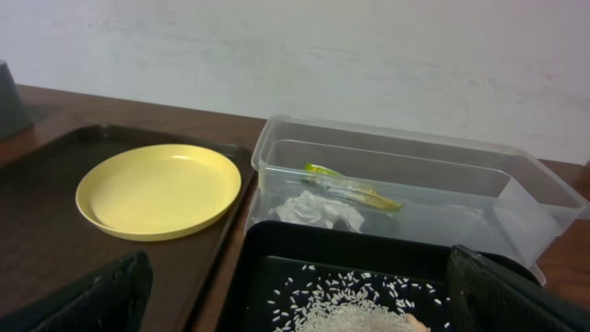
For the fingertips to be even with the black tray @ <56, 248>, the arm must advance 6 in.
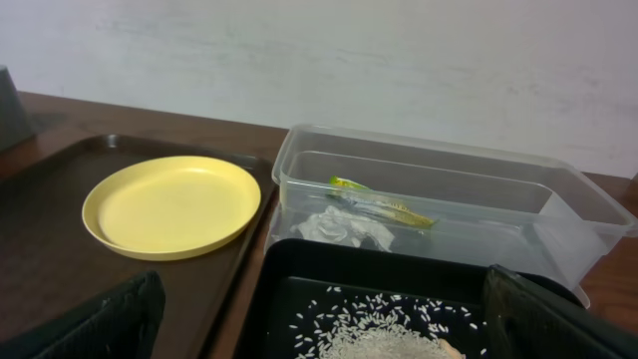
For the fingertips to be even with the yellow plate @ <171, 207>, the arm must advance 10 in.
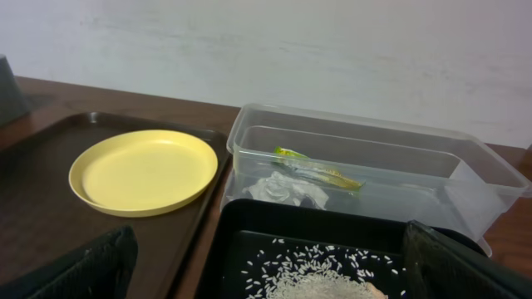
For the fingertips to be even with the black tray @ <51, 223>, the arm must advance 6 in.
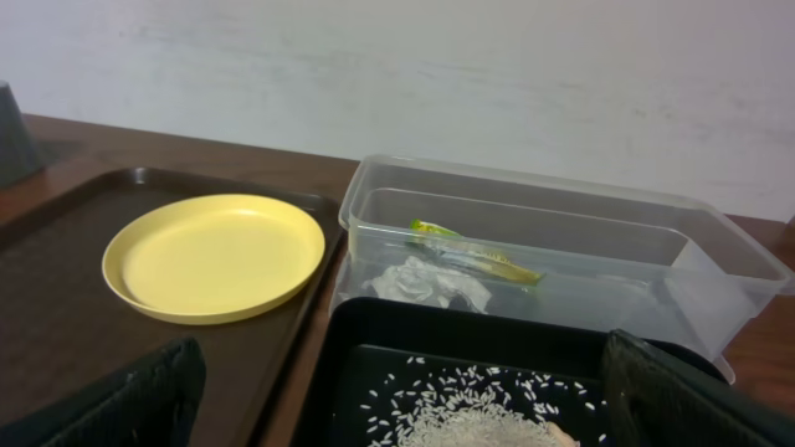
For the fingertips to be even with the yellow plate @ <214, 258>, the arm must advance 10 in.
